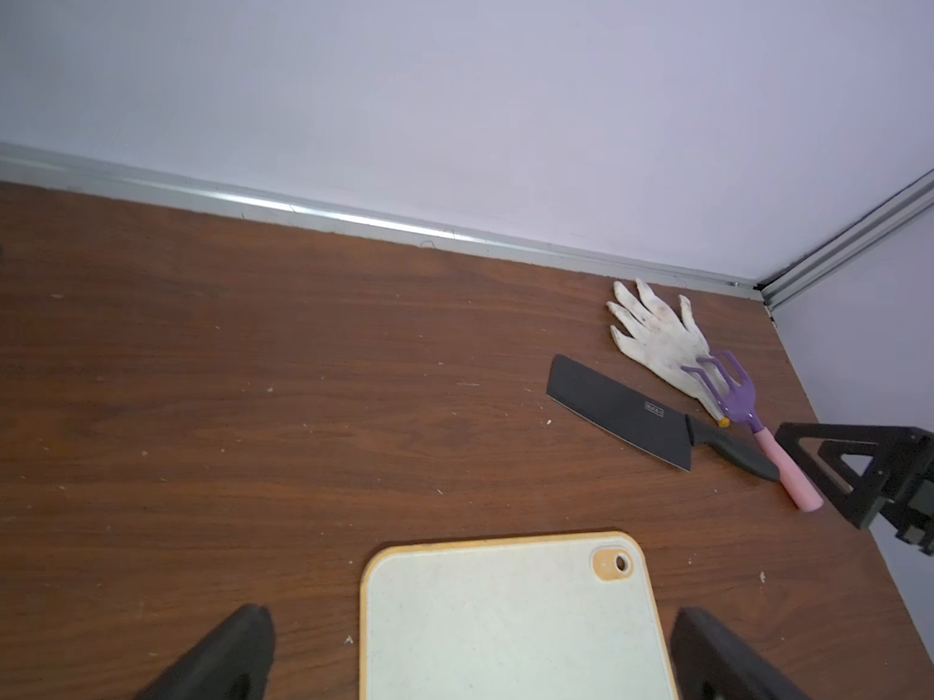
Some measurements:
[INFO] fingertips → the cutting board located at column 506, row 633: 25.4 cm
